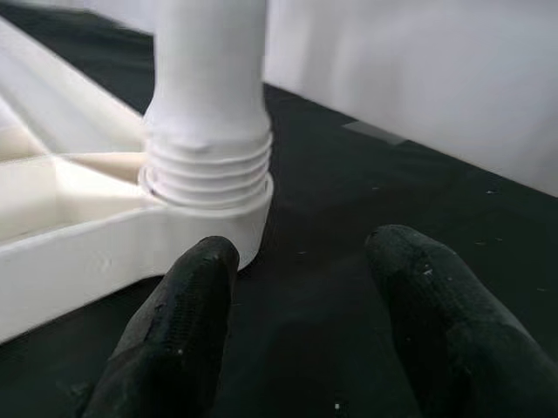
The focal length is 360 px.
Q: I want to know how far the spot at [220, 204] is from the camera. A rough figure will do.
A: 15 centimetres
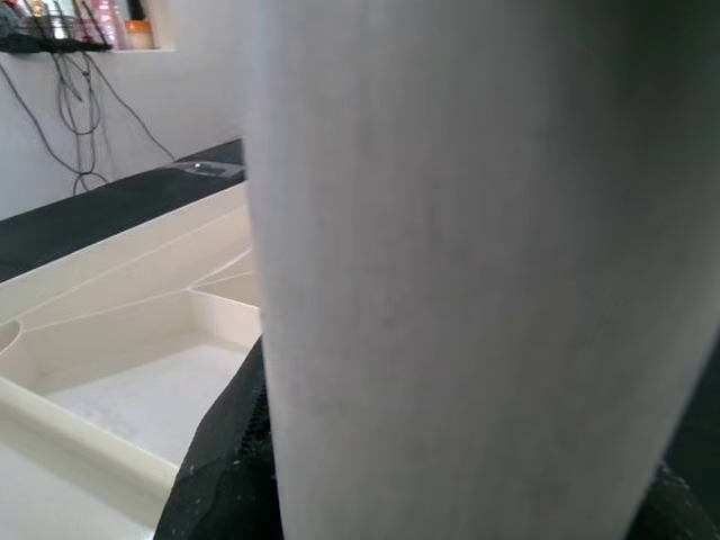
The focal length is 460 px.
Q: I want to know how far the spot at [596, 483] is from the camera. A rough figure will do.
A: 6 centimetres
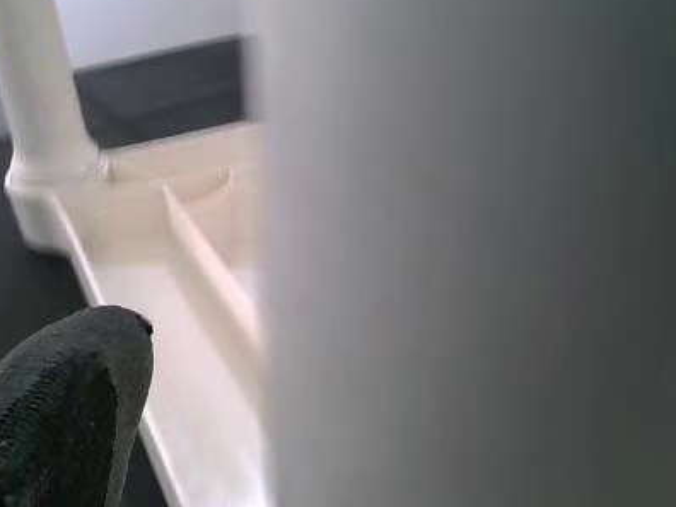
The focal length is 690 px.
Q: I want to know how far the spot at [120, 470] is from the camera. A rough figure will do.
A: 9 centimetres
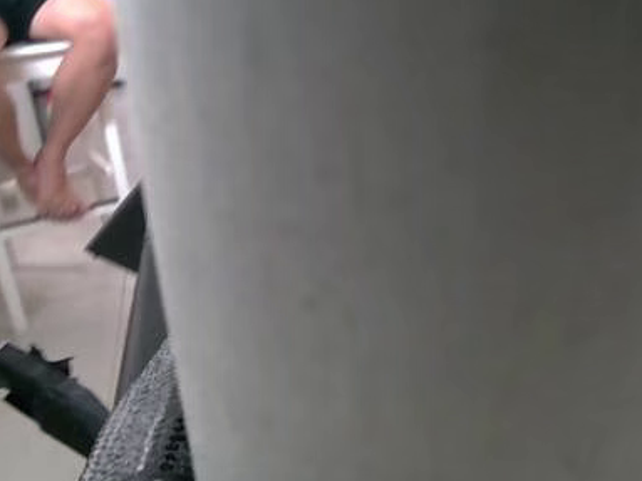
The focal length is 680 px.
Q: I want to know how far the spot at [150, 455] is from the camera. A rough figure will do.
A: 6 centimetres
